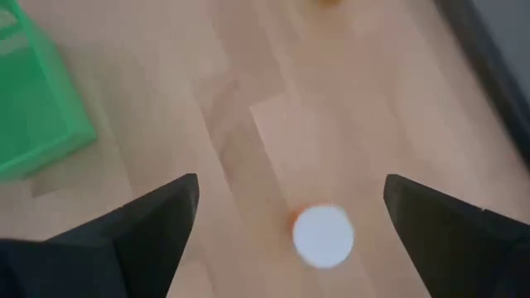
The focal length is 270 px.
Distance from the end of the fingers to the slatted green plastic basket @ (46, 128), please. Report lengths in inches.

The distance separating the slatted green plastic basket @ (46, 128) from the fingertips is 11.5 in.

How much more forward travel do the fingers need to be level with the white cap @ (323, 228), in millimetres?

Depth-wise, along the approach, the white cap @ (323, 228) lies in front of the fingers by 71 mm.

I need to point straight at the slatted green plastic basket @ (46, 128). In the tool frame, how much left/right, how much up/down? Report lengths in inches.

Aligning the claw with the slatted green plastic basket @ (46, 128) in the gripper's frame takes 9.4 in to the left and 0.8 in down.

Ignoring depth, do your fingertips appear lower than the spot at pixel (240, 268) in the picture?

Nope.

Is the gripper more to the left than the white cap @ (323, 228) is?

yep

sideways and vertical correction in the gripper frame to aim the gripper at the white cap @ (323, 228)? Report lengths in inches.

In the tool frame, pointing the fingers straight at the white cap @ (323, 228) calls for a shift of 1.3 in to the right and 2.7 in down.

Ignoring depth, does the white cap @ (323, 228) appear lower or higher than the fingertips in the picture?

The white cap @ (323, 228) is lower in the picture.

